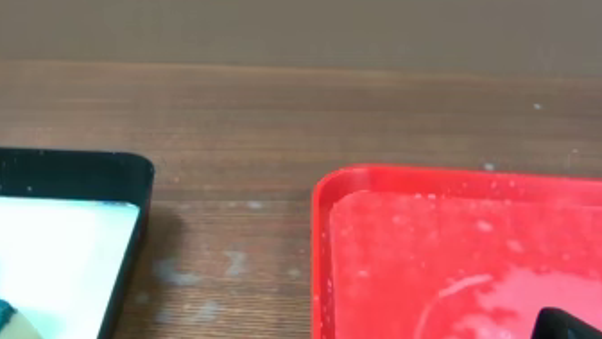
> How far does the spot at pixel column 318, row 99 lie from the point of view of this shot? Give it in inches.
The depth is 21.4 inches.
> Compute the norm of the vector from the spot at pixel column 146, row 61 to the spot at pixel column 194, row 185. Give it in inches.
roughly 9.2 inches
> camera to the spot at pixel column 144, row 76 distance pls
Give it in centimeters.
It's about 56.9 centimeters away.
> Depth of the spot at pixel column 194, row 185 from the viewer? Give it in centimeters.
That's 41.8 centimeters.
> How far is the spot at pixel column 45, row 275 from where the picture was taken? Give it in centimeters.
It's about 32.7 centimeters away.
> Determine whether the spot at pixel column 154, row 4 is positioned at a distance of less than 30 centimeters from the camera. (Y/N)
N
